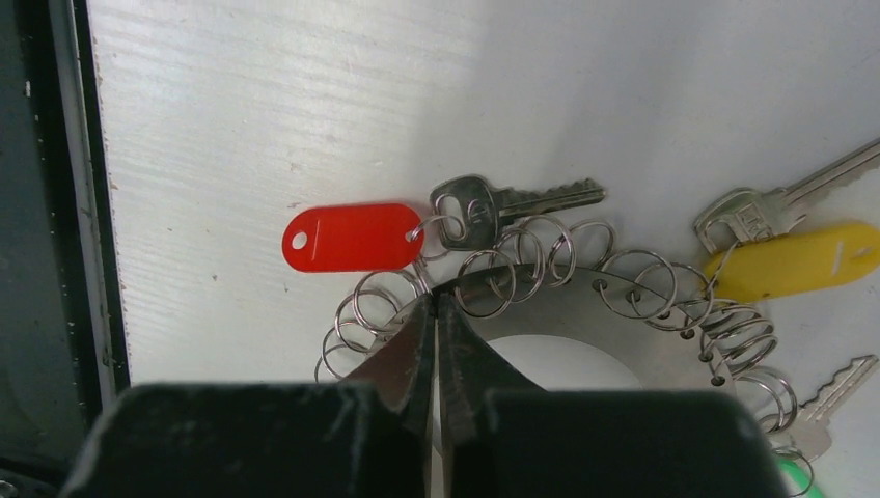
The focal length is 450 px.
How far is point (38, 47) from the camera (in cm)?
14.6
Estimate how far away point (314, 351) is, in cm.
18.0
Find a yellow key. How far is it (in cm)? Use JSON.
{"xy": [790, 265], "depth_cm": 13.2}
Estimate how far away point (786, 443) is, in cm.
16.5
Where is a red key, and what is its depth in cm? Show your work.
Location: (340, 238)
Endpoints: (351, 204), (353, 270)
Span in pixels = √((353 − 351)² + (270 − 204)²) = 66 px
True span ≈ 2.3 cm
Distance from the camera = focal length × true span / span in pixels = 450 × 2.3 / 66 = 15.7 cm
